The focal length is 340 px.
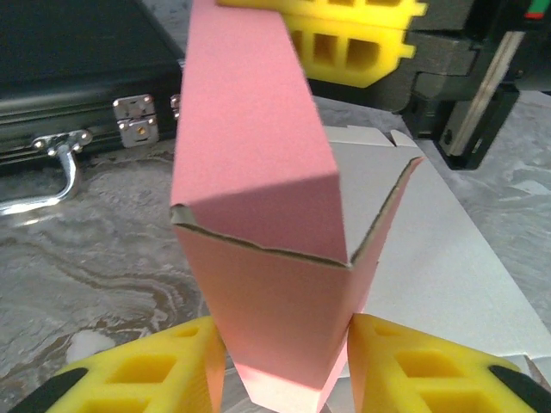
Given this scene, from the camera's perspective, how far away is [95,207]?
229 mm

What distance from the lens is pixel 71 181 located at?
0.223 metres

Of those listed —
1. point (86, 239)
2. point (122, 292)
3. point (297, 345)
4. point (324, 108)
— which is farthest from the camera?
point (324, 108)

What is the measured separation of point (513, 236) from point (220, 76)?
27.3cm

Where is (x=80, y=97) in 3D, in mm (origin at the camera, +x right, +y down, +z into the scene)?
(-130, -72, 218)

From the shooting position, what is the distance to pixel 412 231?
0.817 feet

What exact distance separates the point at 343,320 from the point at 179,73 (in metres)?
0.226

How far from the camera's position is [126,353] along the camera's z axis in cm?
7.0

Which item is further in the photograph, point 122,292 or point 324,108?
point 324,108

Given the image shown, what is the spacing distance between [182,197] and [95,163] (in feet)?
0.811

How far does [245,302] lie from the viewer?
0.065 m

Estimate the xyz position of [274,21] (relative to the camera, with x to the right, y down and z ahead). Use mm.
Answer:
(-1, -49, 89)

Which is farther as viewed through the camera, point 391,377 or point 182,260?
point 182,260

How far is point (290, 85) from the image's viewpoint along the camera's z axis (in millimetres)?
64

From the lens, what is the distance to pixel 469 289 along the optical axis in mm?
219

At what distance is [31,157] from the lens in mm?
229

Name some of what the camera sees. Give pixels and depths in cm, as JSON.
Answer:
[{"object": "paper box", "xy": [258, 249], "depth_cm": 5.3}]

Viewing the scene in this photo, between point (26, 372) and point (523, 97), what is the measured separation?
22.04 inches
